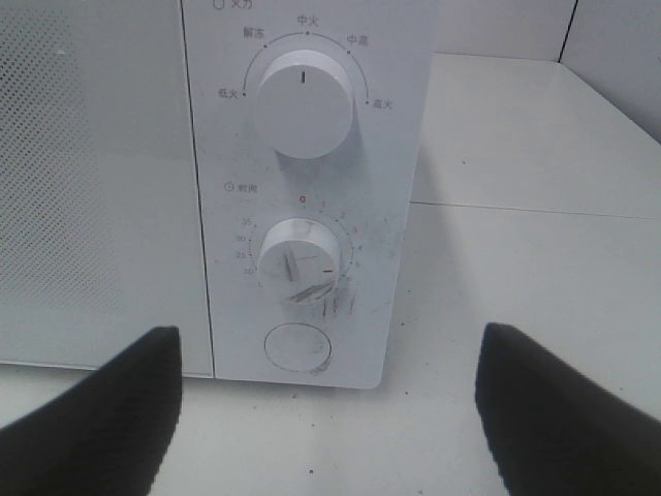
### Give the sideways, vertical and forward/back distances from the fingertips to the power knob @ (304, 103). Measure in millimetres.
8 left; 47 up; 91 forward

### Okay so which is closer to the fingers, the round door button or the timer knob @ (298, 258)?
timer knob

